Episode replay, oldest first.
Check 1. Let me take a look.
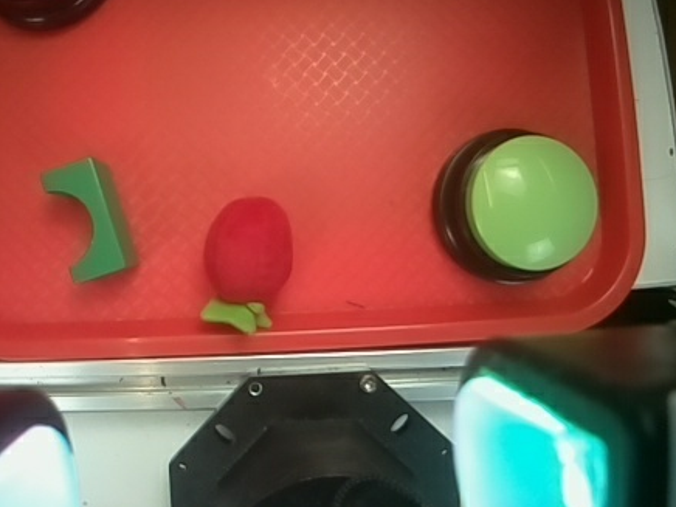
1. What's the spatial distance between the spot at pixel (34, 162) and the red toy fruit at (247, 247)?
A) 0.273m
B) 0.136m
B
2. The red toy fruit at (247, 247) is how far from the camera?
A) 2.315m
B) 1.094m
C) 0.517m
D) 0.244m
D
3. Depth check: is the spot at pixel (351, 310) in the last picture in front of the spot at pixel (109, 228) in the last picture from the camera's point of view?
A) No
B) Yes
A
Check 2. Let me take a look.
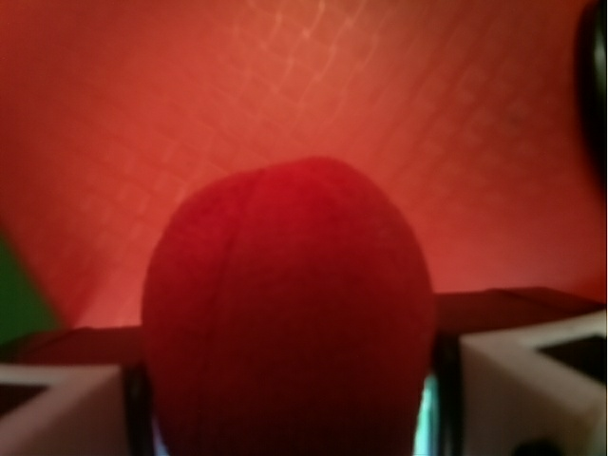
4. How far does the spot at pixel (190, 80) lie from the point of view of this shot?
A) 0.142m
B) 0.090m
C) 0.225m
B
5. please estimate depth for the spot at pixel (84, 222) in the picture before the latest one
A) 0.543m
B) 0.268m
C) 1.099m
B
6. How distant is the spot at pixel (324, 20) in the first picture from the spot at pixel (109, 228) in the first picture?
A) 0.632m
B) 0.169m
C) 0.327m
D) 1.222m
B
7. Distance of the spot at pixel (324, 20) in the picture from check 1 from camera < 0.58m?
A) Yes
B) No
A
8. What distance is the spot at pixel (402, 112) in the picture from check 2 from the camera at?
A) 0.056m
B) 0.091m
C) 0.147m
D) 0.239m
B
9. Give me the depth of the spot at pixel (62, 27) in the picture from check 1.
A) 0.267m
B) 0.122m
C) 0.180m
A
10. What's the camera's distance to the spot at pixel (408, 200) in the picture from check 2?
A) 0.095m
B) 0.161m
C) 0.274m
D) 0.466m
A
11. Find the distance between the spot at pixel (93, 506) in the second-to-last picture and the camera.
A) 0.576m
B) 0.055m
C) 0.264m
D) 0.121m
C
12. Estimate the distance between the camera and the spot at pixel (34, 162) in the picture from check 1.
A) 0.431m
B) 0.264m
B
